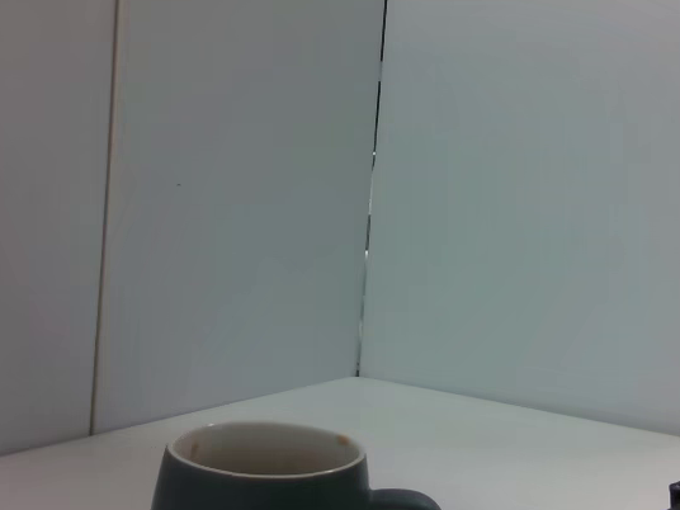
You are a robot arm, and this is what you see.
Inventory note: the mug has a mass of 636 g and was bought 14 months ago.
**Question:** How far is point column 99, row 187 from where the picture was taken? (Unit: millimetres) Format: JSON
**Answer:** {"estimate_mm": 606}

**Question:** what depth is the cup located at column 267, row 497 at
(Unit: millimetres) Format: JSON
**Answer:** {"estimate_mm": 258}

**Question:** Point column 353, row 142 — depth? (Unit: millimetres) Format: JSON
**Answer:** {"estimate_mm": 919}

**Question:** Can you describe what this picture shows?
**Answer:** A dark grey mug with a pale interior stands on a white surface in front of plain, pale panels that meet in a corner.

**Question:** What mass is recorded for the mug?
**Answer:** 636 g

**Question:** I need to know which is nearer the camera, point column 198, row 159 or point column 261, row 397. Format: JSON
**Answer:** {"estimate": "point column 198, row 159"}

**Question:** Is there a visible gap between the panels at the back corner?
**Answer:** Yes, a narrow one.

